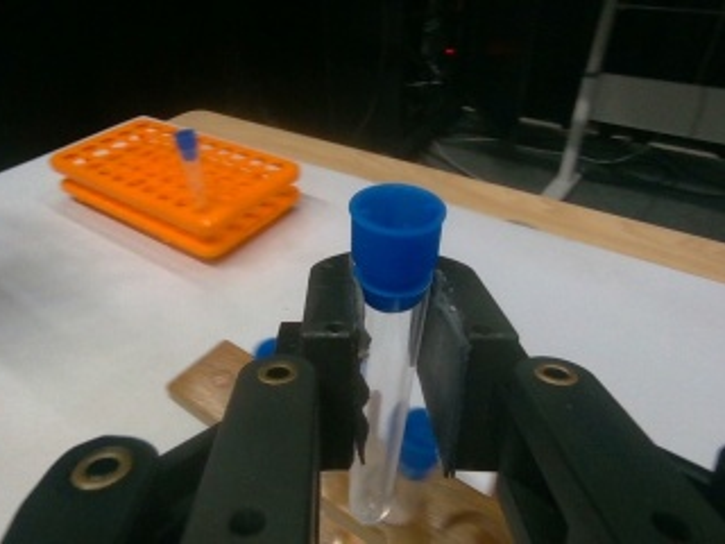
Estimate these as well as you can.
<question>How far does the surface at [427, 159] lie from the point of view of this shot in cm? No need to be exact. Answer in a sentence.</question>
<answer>It's 198 centimetres away.</answer>
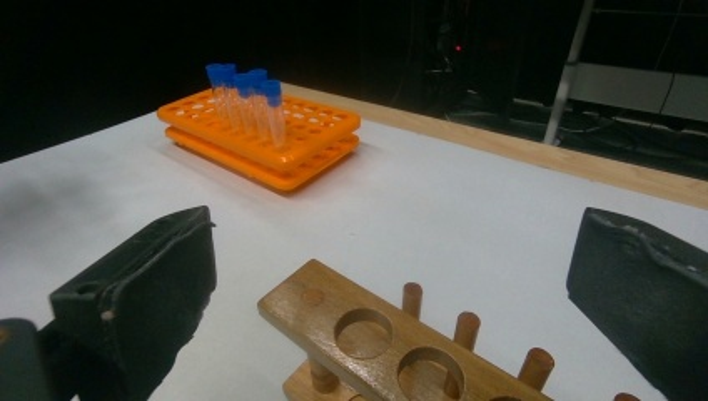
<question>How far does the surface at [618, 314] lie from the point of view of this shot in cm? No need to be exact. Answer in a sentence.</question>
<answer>It's 8 centimetres away.</answer>
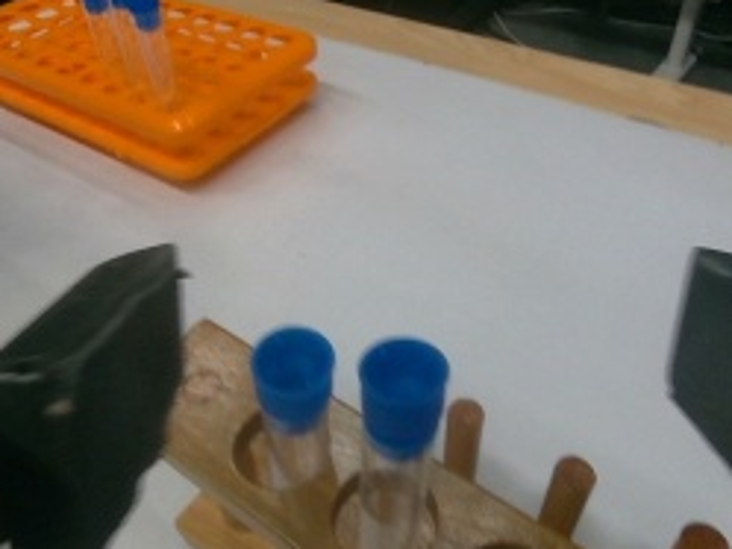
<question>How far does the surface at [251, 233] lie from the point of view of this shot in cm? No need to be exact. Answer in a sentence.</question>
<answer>It's 33 centimetres away.</answer>
